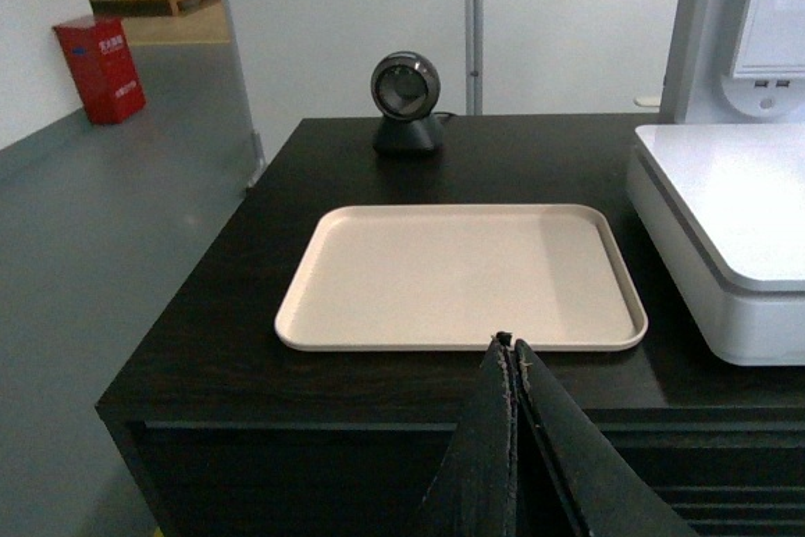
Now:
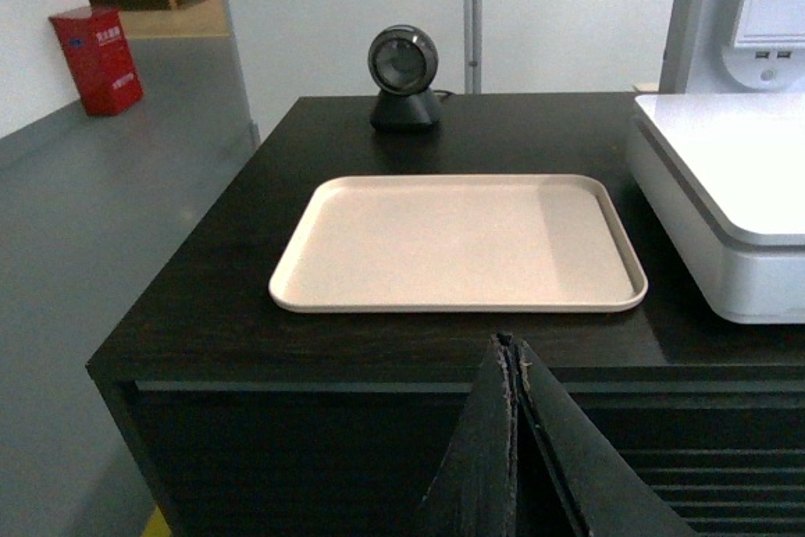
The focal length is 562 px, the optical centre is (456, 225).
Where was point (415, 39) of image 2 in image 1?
[417, 66]
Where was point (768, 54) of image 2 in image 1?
[767, 83]
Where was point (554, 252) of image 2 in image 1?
[555, 287]
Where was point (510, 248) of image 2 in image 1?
[512, 282]
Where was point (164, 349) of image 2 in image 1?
[172, 390]
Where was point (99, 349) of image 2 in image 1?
[108, 389]
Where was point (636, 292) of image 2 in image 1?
[636, 331]
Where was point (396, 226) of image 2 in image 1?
[399, 258]
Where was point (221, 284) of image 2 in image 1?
[227, 320]
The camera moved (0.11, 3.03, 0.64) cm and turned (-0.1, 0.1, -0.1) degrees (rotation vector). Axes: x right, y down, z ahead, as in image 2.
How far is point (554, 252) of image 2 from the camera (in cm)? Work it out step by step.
In image 1: (555, 287)
Lens distortion: small
With the camera's turn undone = (555, 287) rotated by (0.1, -0.1, 0.1) degrees = (554, 286)
Shift in y = 286 - 252 = 34 px
Pixels from centre = 286 - 225 = 61 px
Depth = (focal length * move down - pixels from centre * move ahead) / shift = (562 * 3.03 - 61 * 0.64) / 34 = (1702.86 - 39.04) / 34 = 1663.82 / 34 = 48.9 cm
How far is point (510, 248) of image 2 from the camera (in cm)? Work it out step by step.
In image 1: (512, 282)
Lens distortion: small
With the camera's turn undone = (512, 282) rotated by (0.1, -0.1, 0.1) degrees = (511, 281)
Shift in y = 281 - 248 = 33 px
Pixels from centre = 281 - 225 = 56 px
Depth = (focal length * move down - pixels from centre * move ahead) / shift = (562 * 3.03 - 56 * 0.64) / 33 = (1702.86 - 35.84) / 33 = 1667.02 / 33 = 50.5 cm
